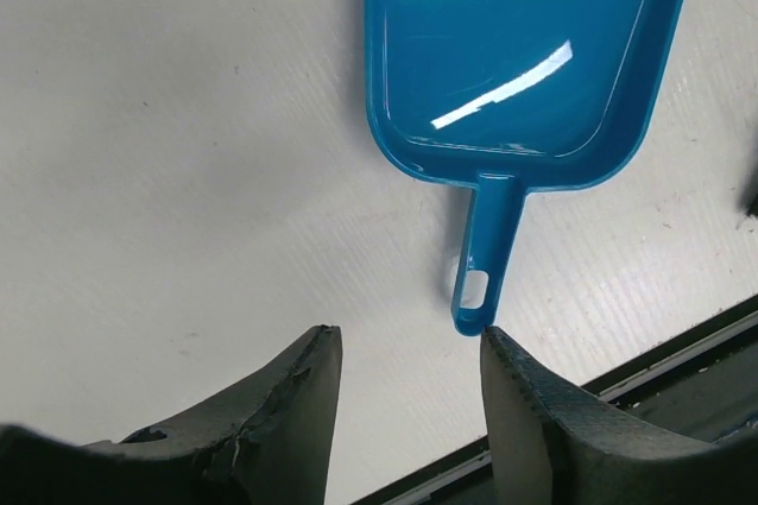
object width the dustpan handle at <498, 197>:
2.1 centimetres.
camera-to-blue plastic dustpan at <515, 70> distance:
21.3 centimetres.
